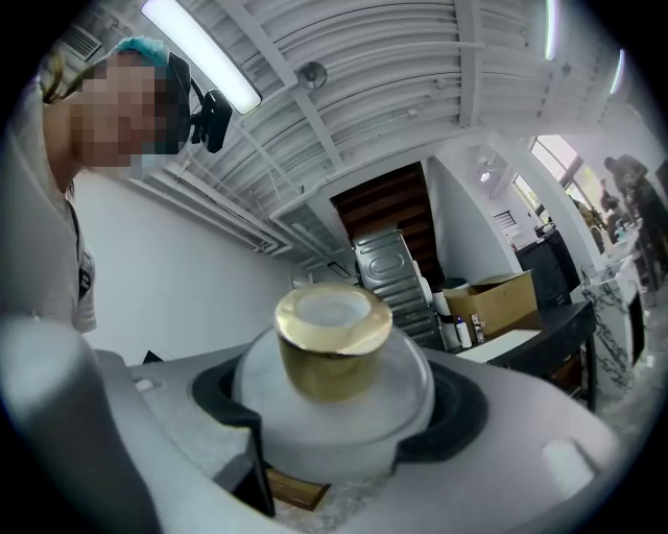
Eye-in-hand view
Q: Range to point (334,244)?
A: Close to 3.17 metres.
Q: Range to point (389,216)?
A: It's roughly 2.27 metres from the lens.
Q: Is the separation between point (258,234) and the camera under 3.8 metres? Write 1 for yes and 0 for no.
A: 1
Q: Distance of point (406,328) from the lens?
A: 1.21 metres, roughly.
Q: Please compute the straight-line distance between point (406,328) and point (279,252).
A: About 2.20 metres apart.
